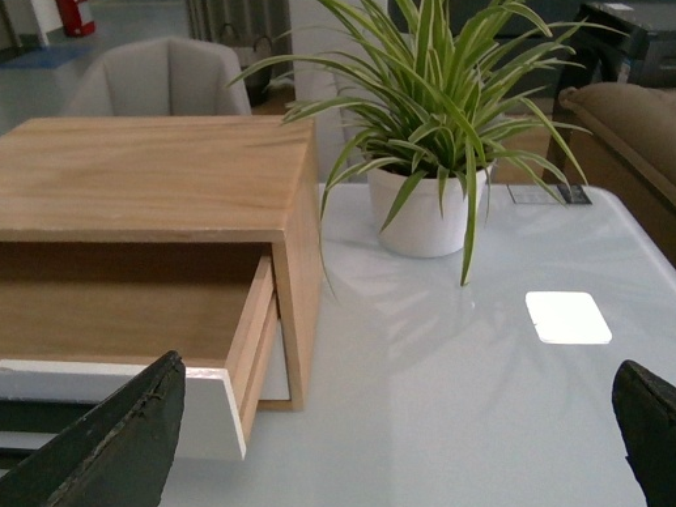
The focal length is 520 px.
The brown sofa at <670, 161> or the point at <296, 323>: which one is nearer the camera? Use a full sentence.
Depth-wise, of the brown sofa at <670, 161> and the point at <296, 323>, the nearer is the point at <296, 323>.
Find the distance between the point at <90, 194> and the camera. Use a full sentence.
The picture puts the point at <90, 194> at a depth of 17.7in.
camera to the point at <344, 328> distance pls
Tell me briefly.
Measured from the camera, the point at <344, 328> is 24.5in away.
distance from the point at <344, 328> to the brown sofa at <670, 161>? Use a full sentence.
A straight line from the point at <344, 328> to the brown sofa at <670, 161> would be 39.2in long.
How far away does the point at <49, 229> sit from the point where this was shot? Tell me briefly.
The point at <49, 229> appears at a camera distance of 15.8in.
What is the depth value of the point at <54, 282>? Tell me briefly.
The depth at the point at <54, 282> is 19.1in.
